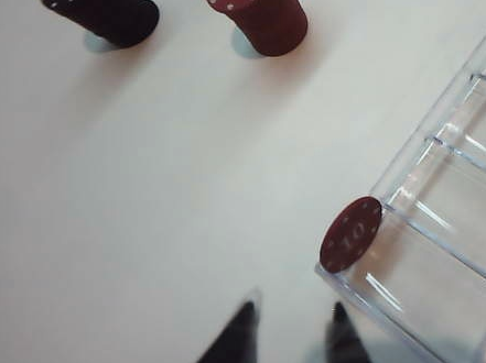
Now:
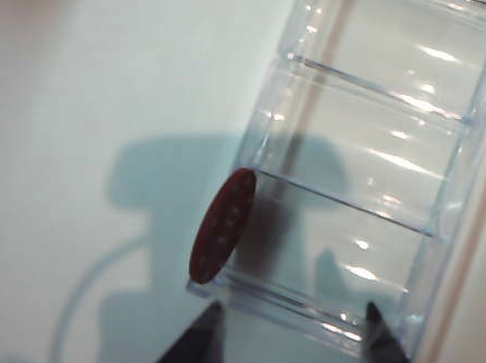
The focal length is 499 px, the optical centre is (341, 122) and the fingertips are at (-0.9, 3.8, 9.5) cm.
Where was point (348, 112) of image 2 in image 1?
[464, 188]
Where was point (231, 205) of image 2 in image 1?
[360, 216]
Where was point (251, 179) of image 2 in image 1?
[378, 210]
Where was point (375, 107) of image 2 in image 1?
[485, 190]
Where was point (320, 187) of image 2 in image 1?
[432, 235]
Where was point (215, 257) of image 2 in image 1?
[340, 255]
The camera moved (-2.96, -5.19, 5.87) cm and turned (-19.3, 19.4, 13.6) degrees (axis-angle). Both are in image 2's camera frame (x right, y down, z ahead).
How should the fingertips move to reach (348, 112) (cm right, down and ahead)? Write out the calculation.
In image 1: (464, 188)
Lens distortion: small
Without the rotation = (464, 188) rotated by (19.3, -19.4, -13.6) degrees = (285, 8)
Disparity in y = 8 - 112 = -104 px
Pixels from centre = 8 - 122 = -114 px
Depth = (focal length * move down - pixels from centre * move ahead) / disparity = (499 * (-5.19) - (-114) * 5.87) / (-104) = (-2589.81 - (-669.18)) / (-104) = -1920.63 / (-104) = 18.5 cm
Right of the camera = (x - centre x) * depth / focal length = (348 - 341) * 18.5 / 499 = 0.3 cm
Down from the camera = (y - centre y) * depth / focal length = (112 - 122) * 18.5 / 499 = -0.4 cm
Offset = (right, down, depth) - fingertips = (0.3, -0.4, 18.5) - (-0.9, 3.8, 9.5) = (1.2, -4.2, 9.0) cm
Between the fingers? no
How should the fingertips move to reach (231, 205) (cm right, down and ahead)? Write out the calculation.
In image 1: (360, 216)
Lens distortion: small
Without the rotation = (360, 216) rotated by (19.3, -19.4, -13.6) degrees = (189, 60)
Disparity in y = 60 - 205 = -145 px
Pixels from centre = 60 - 122 = -62 px
Depth = (focal length * move down - pixels from centre * move ahead) / disparity = (499 * (-5.19) - (-62) * 5.87) / (-145) = (-2589.81 - (-363.94)) / (-145) = -2225.87 / (-145) = 15.4 cm
Right of the camera = (x - centre x) * depth / focal length = (231 - 341) * 15.4 / 499 = -3.4 cm
Down from the camera = (y - centre y) * depth / focal length = (205 - 122) * 15.4 / 499 = 2.6 cm
Offset = (right, down, depth) - fingertips = (-3.4, 2.6, 15.4) - (-0.9, 3.8, 9.5) = (-2.5, -1.2, 5.9) cm
Between the fingers? no
